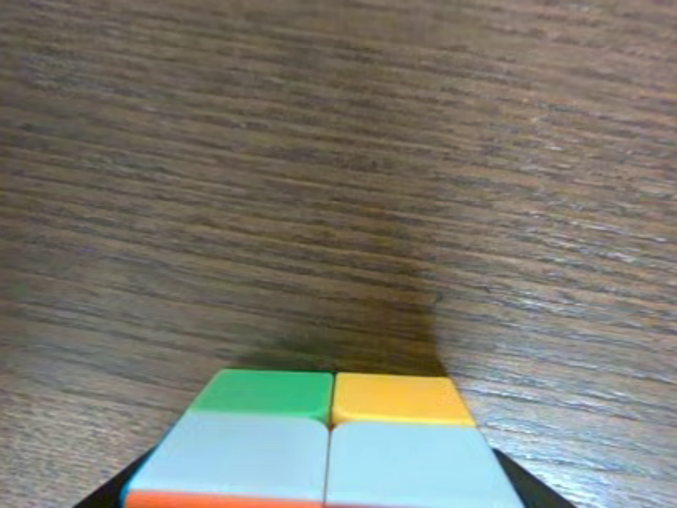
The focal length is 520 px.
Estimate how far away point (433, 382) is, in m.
0.106
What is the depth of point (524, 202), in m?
0.104
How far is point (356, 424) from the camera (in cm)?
8.5
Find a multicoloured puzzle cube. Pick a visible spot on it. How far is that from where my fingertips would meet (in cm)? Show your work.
Where the fingertips would meet: at (328, 472), depth ≈ 9.5 cm
Multicoloured puzzle cube: at (313, 473), depth ≈ 7.0 cm
Ahead = object depth − fingertip depth = 7.0 − 9.5 = -2.5 cm
Right of the fingertips ≈ -0.2 cm
Down from the fingertips ≈ -0.9 cm
Distance = √(ahead² + right² + down²) = √((-2.5)² + (-0.2)² + (-0.9)²) = 2.7 cm
